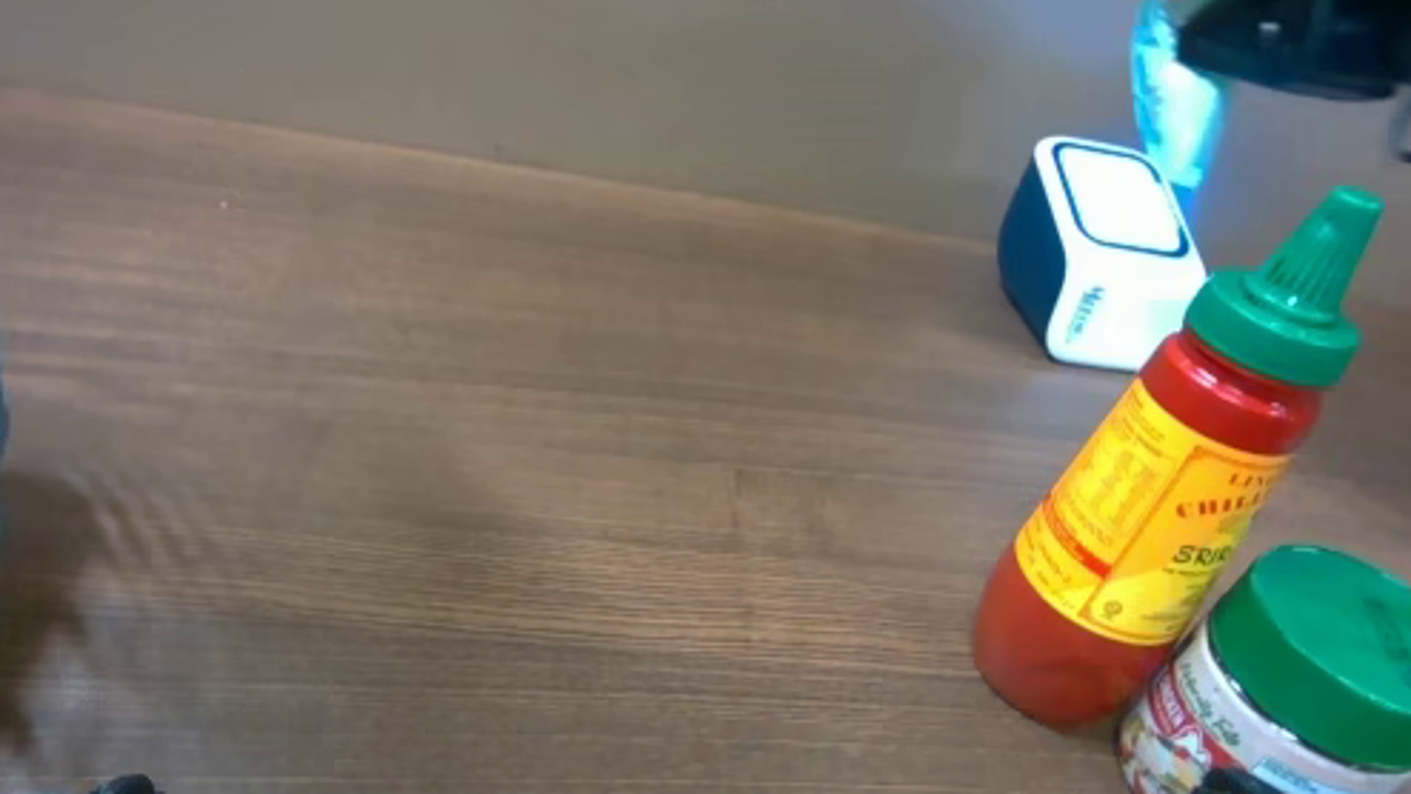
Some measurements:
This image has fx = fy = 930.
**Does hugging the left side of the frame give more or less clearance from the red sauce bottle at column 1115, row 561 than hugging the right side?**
More

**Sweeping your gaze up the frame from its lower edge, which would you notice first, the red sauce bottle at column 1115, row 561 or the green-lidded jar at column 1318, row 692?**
The green-lidded jar

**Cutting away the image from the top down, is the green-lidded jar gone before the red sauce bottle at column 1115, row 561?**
No

